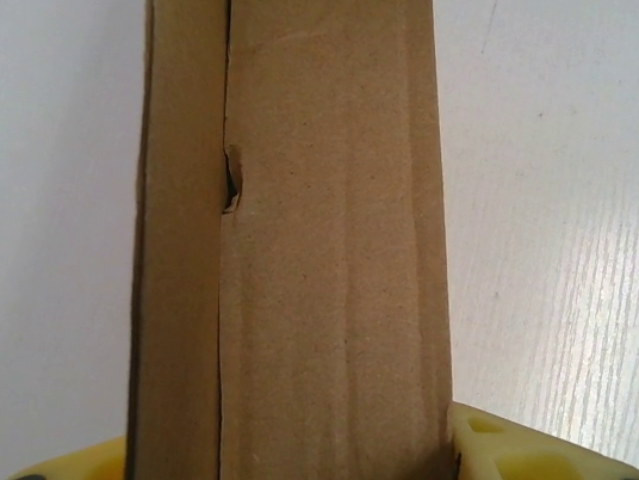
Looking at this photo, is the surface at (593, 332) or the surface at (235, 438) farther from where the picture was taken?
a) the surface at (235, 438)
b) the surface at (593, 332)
b

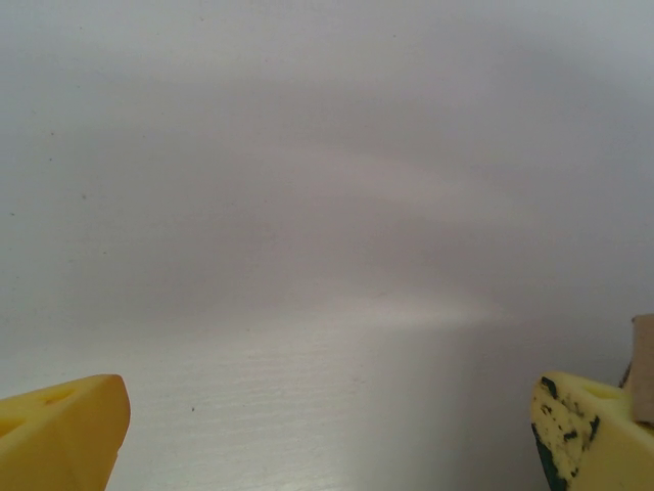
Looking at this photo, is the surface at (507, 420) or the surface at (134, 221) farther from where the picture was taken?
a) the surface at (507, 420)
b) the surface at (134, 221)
a

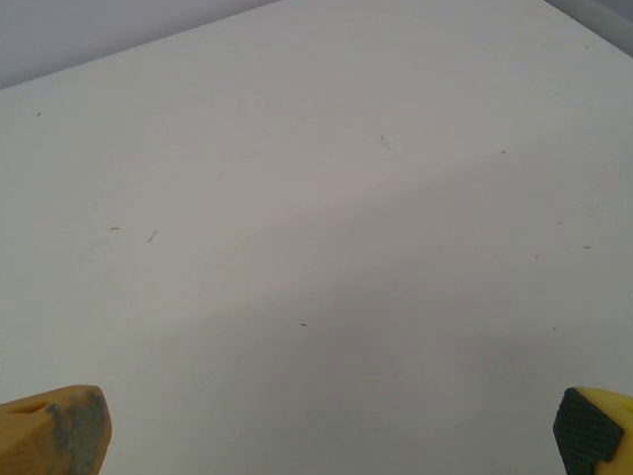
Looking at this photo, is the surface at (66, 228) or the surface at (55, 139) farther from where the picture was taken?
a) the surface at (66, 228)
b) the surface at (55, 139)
b

